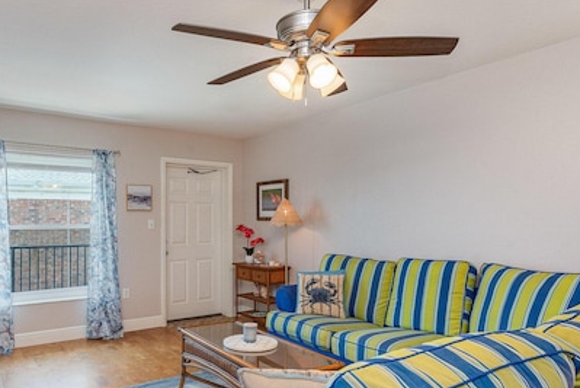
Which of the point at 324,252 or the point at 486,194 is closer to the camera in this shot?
the point at 486,194

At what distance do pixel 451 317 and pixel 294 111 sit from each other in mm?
2304

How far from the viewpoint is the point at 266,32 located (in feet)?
7.83

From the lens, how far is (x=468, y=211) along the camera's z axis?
3.19 m

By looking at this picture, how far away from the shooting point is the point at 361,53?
6.50 feet

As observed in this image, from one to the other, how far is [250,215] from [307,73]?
11.0 ft

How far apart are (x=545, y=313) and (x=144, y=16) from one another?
2729 millimetres

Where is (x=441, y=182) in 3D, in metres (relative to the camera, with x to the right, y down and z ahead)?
(1.12, -0.08, 3.35)

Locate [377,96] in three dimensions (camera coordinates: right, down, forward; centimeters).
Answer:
(73, -84, 378)

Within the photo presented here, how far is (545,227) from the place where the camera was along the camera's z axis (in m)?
2.84

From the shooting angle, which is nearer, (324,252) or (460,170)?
(460,170)

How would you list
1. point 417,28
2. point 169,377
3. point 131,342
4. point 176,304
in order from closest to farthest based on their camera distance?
point 417,28 → point 169,377 → point 131,342 → point 176,304

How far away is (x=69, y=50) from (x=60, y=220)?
2233 millimetres

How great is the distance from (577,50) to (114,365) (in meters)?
3.95

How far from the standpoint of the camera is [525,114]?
295cm

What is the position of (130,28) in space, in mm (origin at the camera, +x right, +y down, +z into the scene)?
(-905, -929, 2235)

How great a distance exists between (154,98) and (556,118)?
288 centimetres

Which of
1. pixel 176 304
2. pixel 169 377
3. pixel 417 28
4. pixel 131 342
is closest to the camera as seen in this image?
pixel 417 28

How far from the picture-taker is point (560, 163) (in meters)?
2.79

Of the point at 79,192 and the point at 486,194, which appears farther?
the point at 79,192

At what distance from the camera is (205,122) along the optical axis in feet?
14.5

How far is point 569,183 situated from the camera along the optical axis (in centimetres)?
275

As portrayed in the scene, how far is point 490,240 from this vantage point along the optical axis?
10.1 ft
